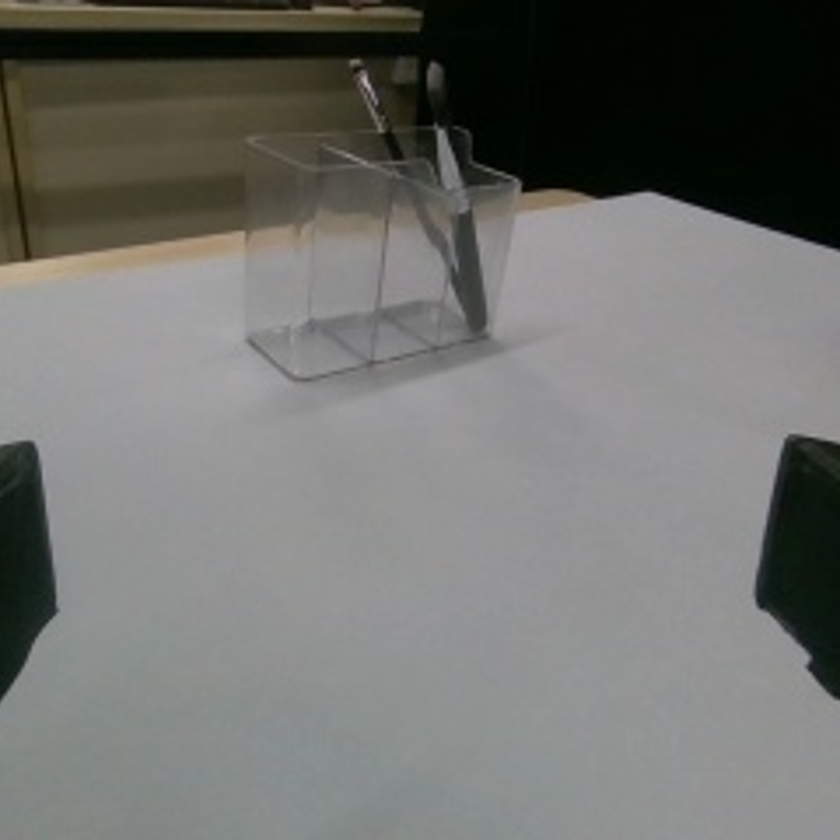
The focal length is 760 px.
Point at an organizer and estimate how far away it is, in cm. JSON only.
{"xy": [376, 246], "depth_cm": 34.3}
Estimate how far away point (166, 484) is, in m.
0.287
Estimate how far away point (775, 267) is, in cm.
55.0
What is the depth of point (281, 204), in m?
0.331
